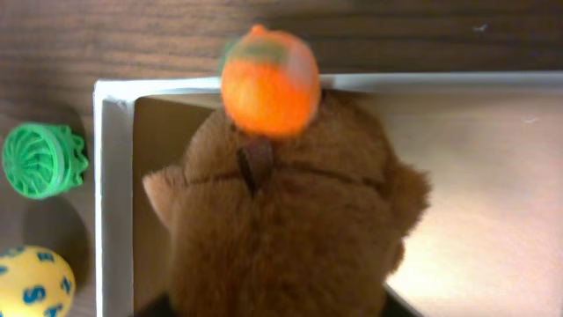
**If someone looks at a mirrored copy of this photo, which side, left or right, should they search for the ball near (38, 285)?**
right

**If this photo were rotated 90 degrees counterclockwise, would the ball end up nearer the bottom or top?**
bottom

